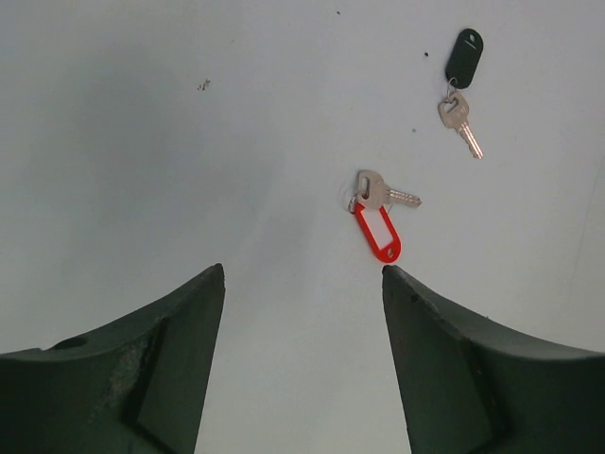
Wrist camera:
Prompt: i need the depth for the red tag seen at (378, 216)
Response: 248 millimeters

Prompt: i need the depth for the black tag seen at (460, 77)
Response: 268 millimeters

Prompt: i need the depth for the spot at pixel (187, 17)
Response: 199 millimeters

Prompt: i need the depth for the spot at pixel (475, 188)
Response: 281 millimeters

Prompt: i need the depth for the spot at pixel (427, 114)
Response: 262 millimeters

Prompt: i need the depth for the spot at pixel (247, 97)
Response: 212 millimeters

